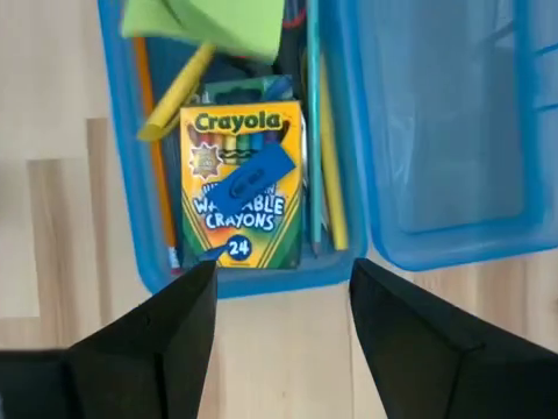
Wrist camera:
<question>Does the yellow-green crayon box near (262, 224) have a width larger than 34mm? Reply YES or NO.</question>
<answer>YES</answer>
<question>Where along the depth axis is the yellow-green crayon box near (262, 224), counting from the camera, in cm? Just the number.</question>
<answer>22.4</answer>
